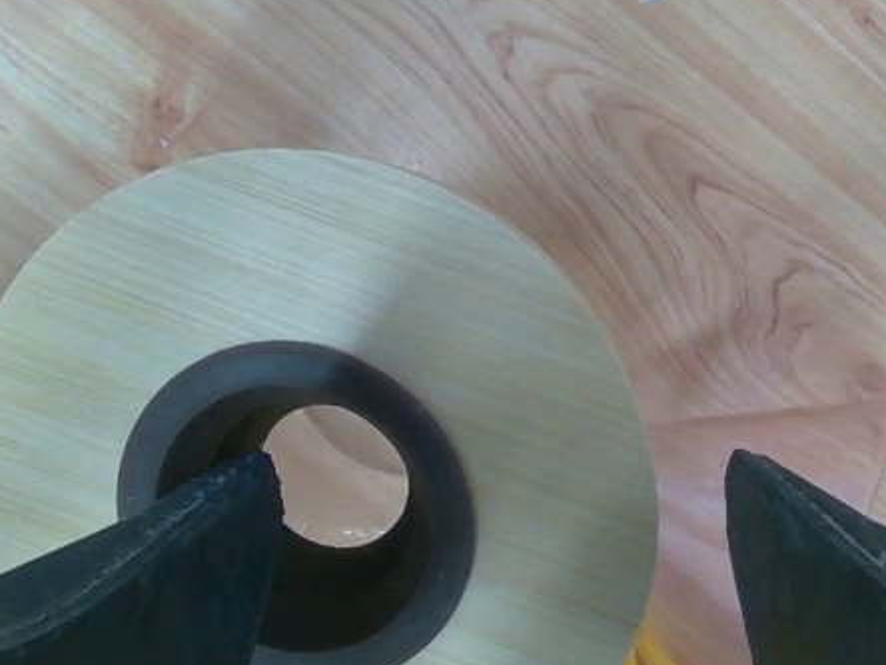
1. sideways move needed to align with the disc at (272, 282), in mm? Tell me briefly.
The side-to-side move that centers the gripper on the disc at (272, 282) is 30mm left.
